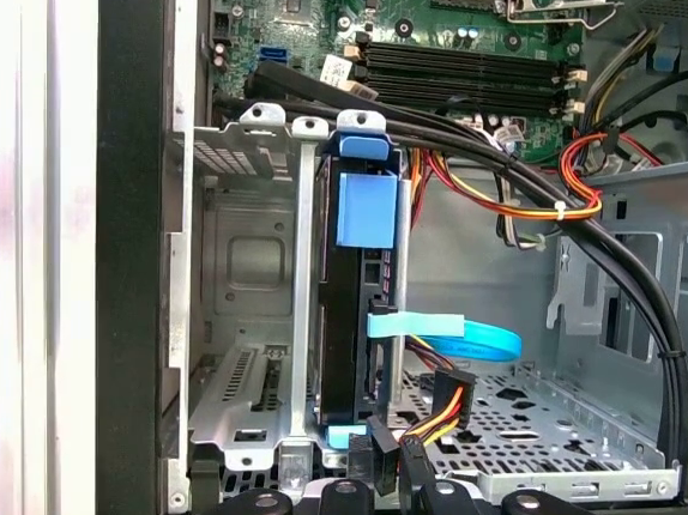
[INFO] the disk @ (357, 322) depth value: 17.7 cm
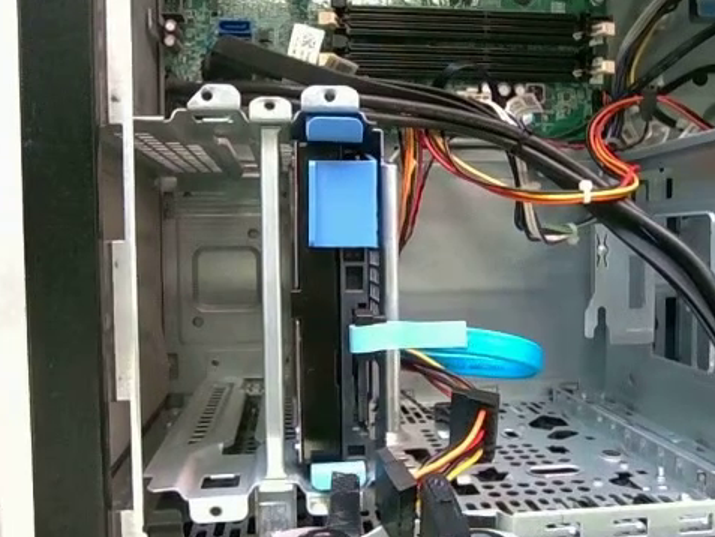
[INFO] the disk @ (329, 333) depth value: 18.5 cm
